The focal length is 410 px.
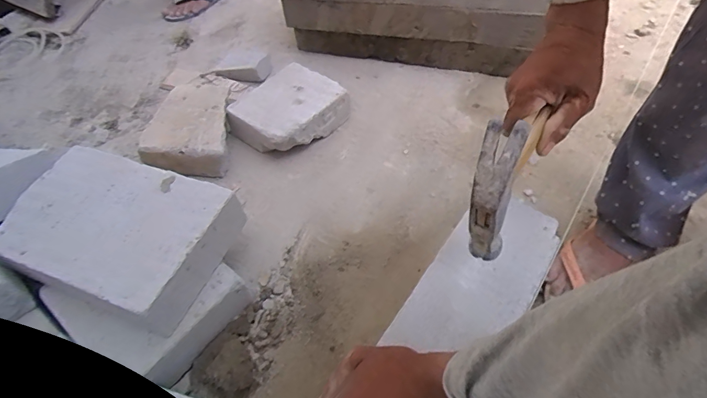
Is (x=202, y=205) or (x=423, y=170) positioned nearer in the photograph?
(x=202, y=205)

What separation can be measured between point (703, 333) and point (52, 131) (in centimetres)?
115.5

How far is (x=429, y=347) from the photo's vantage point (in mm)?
371

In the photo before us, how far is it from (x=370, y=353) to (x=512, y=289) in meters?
0.158

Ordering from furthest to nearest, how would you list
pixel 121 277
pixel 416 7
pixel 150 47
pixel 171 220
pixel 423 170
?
pixel 150 47, pixel 416 7, pixel 423 170, pixel 171 220, pixel 121 277

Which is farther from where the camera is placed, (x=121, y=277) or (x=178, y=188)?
(x=178, y=188)

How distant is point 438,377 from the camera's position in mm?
307

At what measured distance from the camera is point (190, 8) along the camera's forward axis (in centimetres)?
123.9

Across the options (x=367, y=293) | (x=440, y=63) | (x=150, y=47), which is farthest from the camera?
(x=150, y=47)

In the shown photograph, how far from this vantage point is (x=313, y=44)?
1.049m

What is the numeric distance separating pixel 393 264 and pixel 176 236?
325 millimetres

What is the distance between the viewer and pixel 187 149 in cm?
76.0

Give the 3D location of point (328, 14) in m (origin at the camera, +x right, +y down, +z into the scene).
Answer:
(-0.057, -0.428, 0.936)

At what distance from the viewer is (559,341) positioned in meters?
0.189

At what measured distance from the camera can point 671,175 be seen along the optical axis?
48.0 cm

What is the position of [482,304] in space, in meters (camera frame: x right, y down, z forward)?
(0.123, 0.101, 0.392)

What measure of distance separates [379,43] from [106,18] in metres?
0.937

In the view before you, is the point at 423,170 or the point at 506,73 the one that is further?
the point at 506,73

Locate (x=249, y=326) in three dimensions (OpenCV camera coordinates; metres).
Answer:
(-0.151, 0.186, 0.595)

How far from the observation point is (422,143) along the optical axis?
2.718 feet

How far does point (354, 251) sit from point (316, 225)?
8.7 cm

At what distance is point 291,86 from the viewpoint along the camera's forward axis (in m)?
0.848

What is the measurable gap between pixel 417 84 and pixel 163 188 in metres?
0.614
